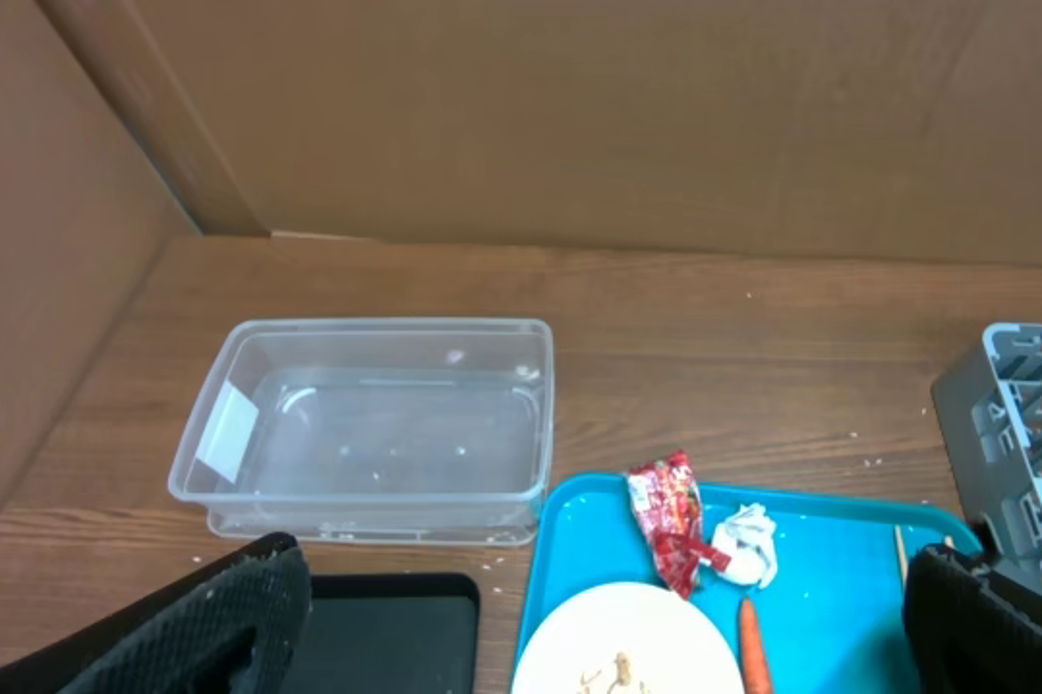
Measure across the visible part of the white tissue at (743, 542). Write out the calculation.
True span: about 6.8 cm
Opposite edges: (741, 507), (746, 585)
Apparent span = sqrt((746 - 741)^2 + (585 - 507)^2) = 78 px
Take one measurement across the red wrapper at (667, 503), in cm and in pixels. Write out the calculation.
True span: about 10.8 cm
Opposite edges: (650, 463), (697, 573)
Apparent span = sqrt((697 - 650)^2 + (573 - 463)^2) = 120 px
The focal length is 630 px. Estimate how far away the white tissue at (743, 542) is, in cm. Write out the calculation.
Depth = focal length * true span / apparent span = 630 * 6.8 / 78 = 54.9 cm
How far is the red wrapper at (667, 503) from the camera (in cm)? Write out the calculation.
Depth = focal length * true span / apparent span = 630 * 10.8 / 120 = 56.7 cm
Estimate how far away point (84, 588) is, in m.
0.564
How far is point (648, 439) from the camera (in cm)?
65.7
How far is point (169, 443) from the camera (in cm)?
65.2
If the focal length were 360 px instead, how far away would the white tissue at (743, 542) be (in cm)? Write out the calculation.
Depth = focal length * true span / apparent span = 360 * 6.8 / 78 = 31.4 cm
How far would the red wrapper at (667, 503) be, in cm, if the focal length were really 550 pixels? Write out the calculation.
Depth = focal length * true span / apparent span = 550 * 10.8 / 120 = 49.5 cm
